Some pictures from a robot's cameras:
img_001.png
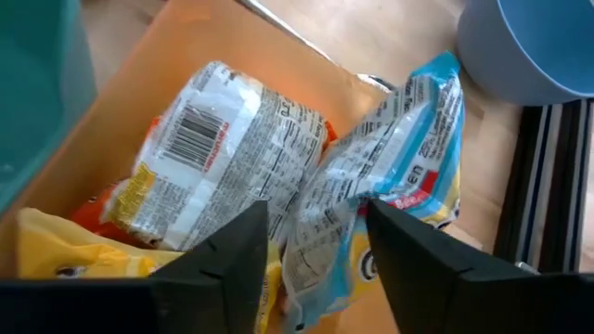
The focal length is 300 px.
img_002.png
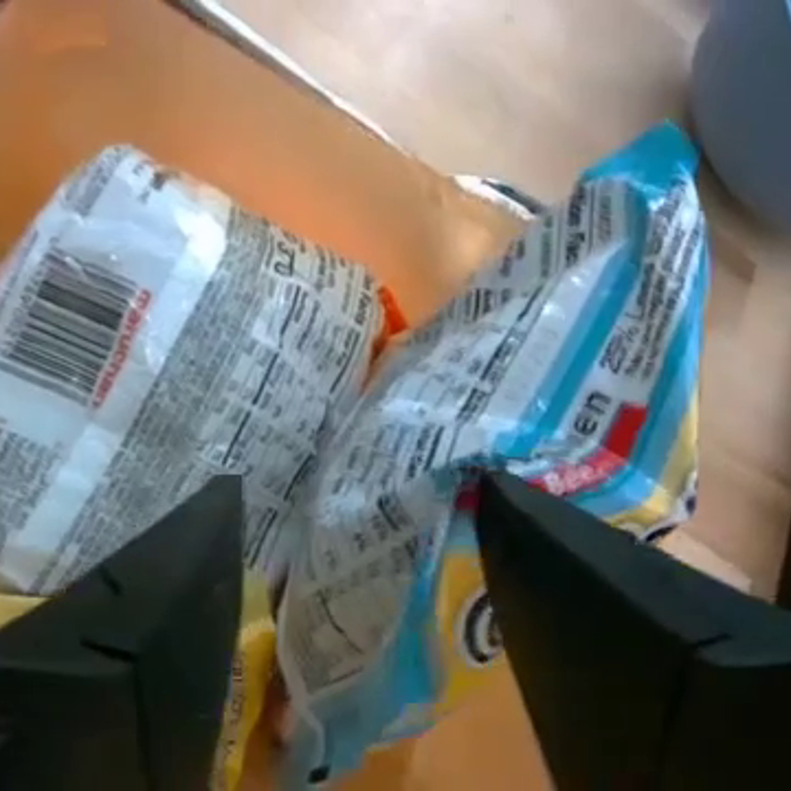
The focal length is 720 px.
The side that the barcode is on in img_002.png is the left.
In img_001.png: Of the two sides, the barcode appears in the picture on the left.
